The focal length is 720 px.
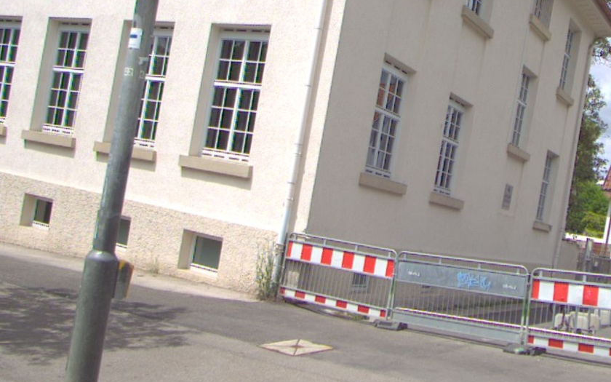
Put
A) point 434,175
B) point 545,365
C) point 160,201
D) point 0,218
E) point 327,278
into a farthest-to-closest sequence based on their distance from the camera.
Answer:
point 0,218 → point 434,175 → point 160,201 → point 327,278 → point 545,365

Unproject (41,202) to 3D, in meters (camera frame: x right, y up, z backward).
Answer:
(-5.73, -0.26, -16.64)

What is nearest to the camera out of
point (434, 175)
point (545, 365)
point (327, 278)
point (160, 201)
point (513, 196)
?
point (545, 365)

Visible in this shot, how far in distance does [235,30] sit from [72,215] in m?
5.09

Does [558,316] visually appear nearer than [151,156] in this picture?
No

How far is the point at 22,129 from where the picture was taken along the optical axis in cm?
1666

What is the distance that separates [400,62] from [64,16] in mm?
7438

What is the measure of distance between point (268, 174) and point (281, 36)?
231 centimetres

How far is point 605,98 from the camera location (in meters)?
29.0

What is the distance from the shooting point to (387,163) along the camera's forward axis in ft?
47.1

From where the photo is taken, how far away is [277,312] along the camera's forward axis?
420 inches

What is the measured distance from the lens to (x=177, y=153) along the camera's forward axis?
13848 millimetres

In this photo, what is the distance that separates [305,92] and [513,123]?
335 inches

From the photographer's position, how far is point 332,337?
9022 millimetres

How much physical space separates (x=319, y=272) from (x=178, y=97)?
14.5 ft

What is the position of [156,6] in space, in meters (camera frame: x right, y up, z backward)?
(-0.75, 0.90, -3.81)

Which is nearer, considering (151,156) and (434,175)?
(151,156)

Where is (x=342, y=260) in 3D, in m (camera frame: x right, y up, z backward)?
(0.61, -1.07, -11.39)

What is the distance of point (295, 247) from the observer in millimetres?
11957

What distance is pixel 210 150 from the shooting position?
1371 cm

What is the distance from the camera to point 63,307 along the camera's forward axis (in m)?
9.04

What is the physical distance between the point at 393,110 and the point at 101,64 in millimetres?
6071

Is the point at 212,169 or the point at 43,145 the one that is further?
the point at 43,145
